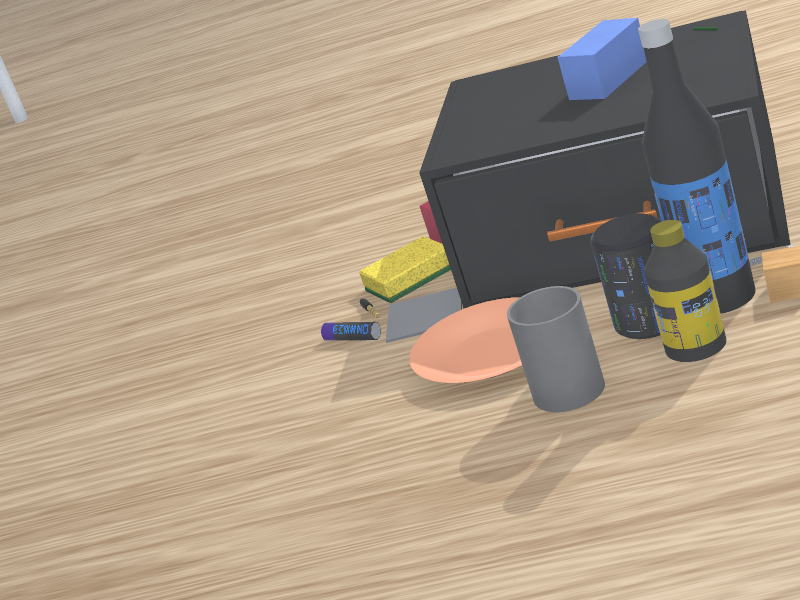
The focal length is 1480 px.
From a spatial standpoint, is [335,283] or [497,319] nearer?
[497,319]

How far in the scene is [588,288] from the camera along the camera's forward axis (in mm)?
1638

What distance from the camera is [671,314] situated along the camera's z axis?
4.659 feet

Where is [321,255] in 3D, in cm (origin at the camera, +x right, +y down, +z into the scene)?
(-10.3, -5.9, 194.9)

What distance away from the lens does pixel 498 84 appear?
1.789 m

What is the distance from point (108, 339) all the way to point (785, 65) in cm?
99.0

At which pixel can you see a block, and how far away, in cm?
(602, 59), 162.8 cm

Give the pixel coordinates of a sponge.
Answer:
(405,269)

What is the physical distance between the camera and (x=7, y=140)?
2942 mm

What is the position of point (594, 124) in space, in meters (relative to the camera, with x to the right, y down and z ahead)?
(0.208, -0.187, 1.580)

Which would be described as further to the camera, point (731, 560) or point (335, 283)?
point (335, 283)

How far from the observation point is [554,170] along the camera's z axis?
1.573m

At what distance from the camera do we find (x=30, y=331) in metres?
2.026

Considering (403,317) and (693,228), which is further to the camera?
(403,317)

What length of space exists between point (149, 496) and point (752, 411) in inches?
24.34

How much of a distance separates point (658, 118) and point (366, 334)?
436mm

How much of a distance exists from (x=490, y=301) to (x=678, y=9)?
951 mm

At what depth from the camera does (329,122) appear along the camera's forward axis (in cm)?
242.4

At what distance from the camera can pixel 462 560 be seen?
1.271 m
